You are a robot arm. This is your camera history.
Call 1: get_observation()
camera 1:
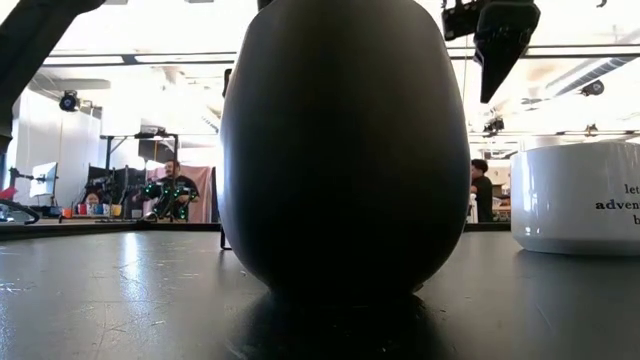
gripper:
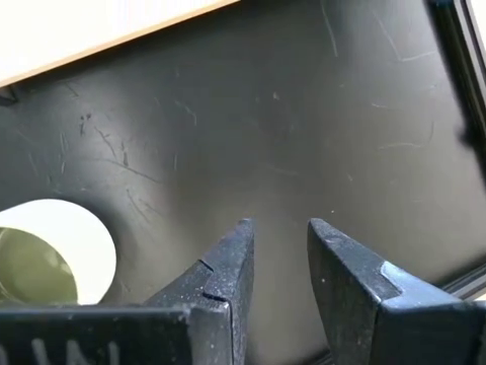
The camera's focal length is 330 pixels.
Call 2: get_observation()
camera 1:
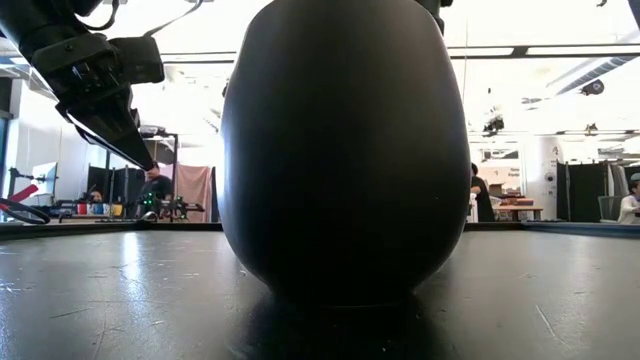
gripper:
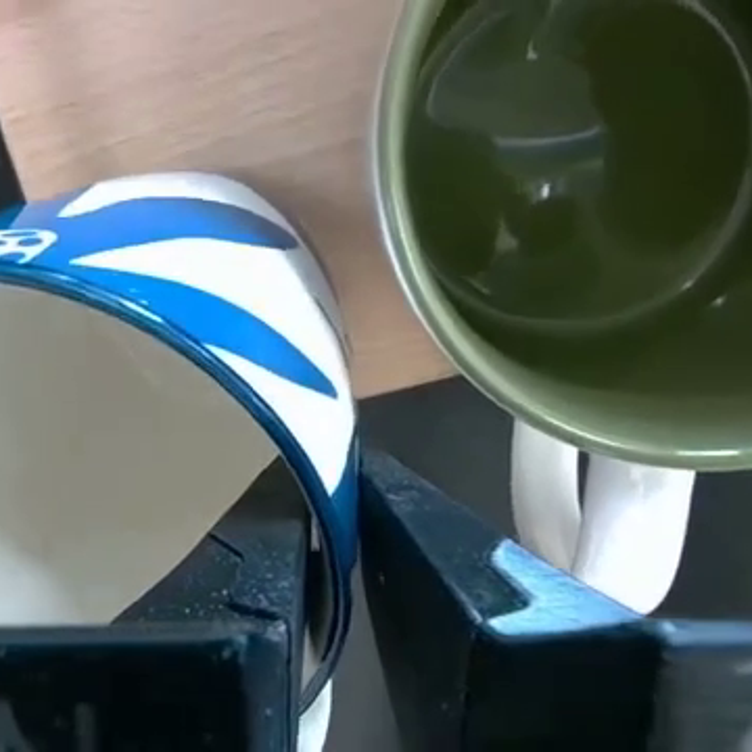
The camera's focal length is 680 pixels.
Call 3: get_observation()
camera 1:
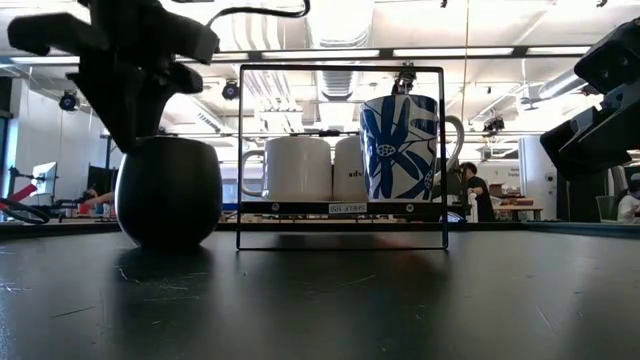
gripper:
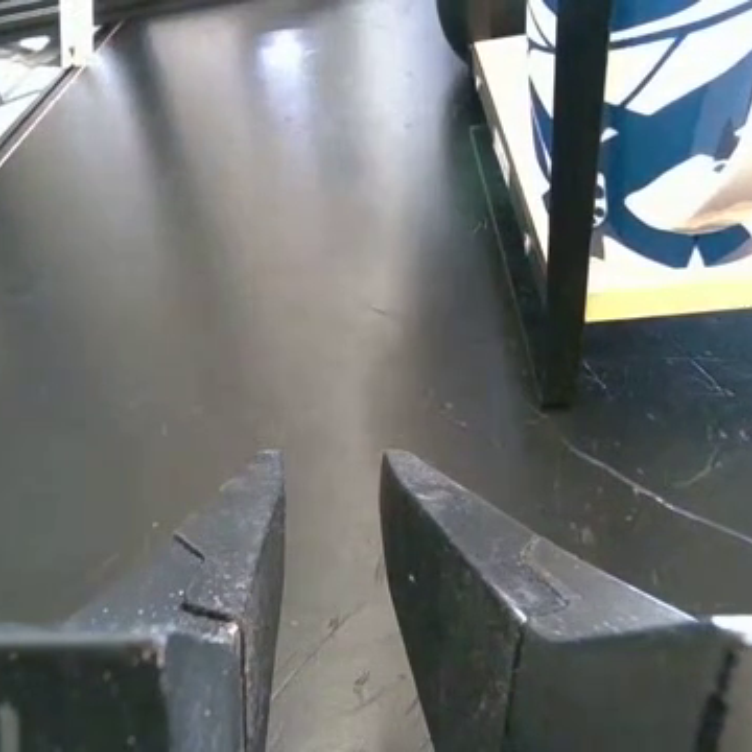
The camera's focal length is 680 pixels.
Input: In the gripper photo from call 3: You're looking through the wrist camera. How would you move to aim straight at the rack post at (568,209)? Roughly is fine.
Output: 6 cm right; 4 cm up
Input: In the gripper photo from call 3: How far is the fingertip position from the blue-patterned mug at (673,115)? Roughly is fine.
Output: approx. 11 cm
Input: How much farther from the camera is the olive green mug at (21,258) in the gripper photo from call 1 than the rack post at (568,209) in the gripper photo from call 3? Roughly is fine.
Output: 10 cm
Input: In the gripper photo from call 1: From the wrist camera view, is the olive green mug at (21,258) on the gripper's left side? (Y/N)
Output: Y
